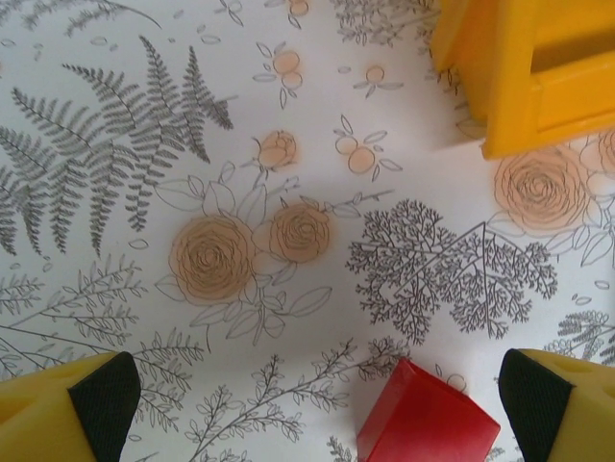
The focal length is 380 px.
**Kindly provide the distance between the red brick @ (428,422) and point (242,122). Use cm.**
~14.6 centimetres

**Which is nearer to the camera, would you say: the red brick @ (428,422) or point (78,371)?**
That would be point (78,371).

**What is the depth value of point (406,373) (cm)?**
Roughly 13.5 centimetres.

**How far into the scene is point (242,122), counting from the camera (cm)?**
Estimated at 17.8 centimetres.

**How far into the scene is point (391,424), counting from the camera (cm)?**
About 12.7 centimetres from the camera.

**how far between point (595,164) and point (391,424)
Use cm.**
I get 13.8 centimetres.

